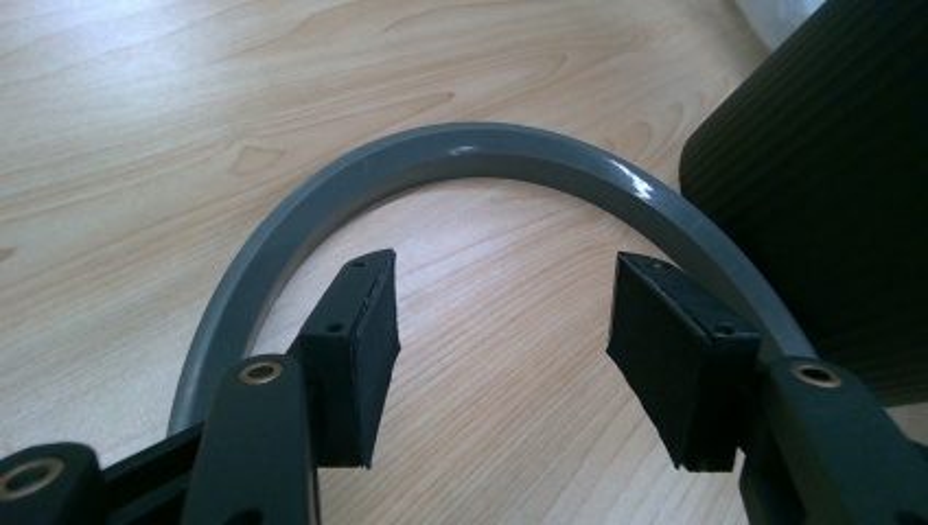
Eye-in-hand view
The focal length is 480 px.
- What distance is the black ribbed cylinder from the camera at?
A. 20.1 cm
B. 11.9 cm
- A
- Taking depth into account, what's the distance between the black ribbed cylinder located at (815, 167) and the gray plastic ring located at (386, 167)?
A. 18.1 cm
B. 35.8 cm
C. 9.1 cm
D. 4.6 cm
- A
